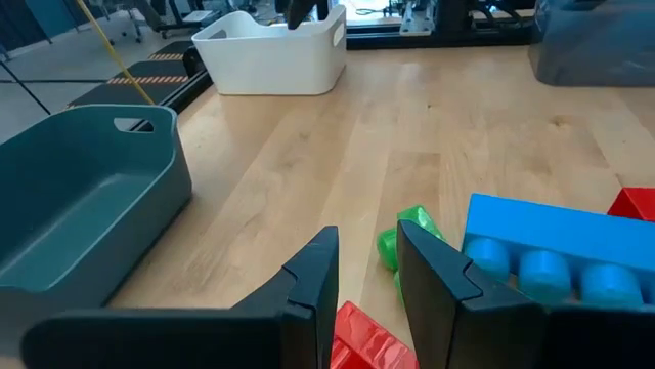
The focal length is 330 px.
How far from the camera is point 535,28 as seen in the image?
42.1 centimetres

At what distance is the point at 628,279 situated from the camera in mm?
174

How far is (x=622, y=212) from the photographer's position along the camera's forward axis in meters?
0.22

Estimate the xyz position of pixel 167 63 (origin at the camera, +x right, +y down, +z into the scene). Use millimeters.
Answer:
(-1580, -1211, 3194)

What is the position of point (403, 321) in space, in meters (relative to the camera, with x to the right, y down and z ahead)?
(0.044, 0.080, 0.199)

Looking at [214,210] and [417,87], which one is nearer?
[214,210]

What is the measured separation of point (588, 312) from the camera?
0.115 feet

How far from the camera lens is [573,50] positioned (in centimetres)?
35.9

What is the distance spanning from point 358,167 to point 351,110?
4.49 inches

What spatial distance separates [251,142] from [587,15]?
377 mm

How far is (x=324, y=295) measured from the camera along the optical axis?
0.232ft

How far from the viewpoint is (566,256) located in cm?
18.8

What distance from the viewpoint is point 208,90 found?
0.50m

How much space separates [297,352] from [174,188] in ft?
0.87

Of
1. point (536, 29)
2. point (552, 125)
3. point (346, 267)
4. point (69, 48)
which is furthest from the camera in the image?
point (69, 48)

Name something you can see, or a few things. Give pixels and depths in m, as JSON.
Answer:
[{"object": "long blue block", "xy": [554, 246], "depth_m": 0.192}, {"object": "red block", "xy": [364, 338], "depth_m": 0.162}, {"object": "green block", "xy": [387, 246], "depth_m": 0.216}]

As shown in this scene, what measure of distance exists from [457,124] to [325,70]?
0.18 meters

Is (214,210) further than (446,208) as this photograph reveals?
Yes
